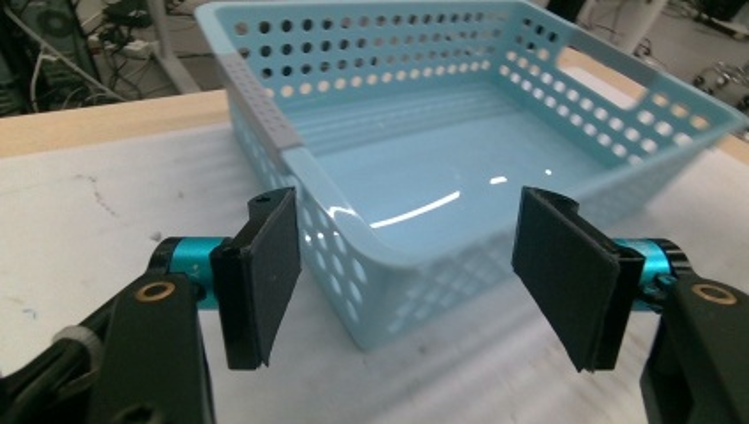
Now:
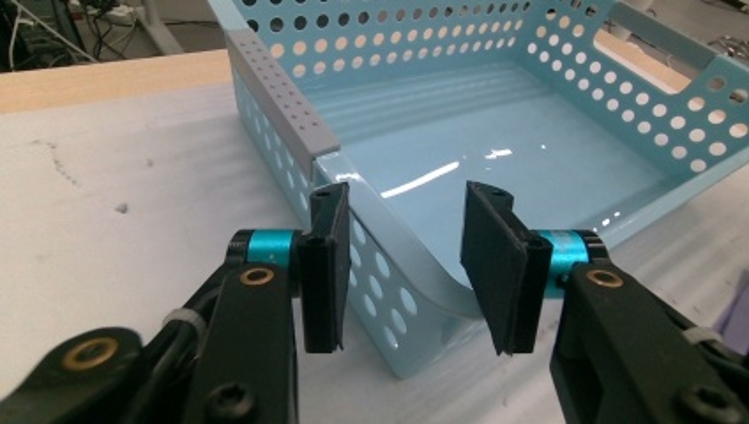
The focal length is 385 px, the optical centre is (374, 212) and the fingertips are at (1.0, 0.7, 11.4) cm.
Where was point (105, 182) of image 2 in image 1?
[140, 212]
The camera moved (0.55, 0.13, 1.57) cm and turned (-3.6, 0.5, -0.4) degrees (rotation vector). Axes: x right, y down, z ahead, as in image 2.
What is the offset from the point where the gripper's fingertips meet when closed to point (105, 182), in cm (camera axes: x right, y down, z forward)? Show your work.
Match in image 1: (140, 212)
Lens distortion: small
With the camera's turn undone = (140, 212) rotated by (3.6, -0.5, 0.4) degrees = (135, 186)
Shift in x = 135 − 105 = 30 px
Pixels from centre = 135 − 374 = -239 px
Depth = (focal length × move right − pixels from centre × move ahead) ÷ shift = (385 × 0.55 − (-239) × 1.57) ÷ 30 = (211.75 − (-375.23)) ÷ 30 = 586.98 ÷ 30 = 19.6 cm
Right of the camera ≈ -13.9 cm
Down from the camera ≈ -1.5 cm
From the fingertips = (right, down, depth) − fingertips = (-13.9, -1.5, 19.6) − (1.0, 0.7, 11.4) = (-14.9, -2.2, 8.2) cm
Between the fingers? no
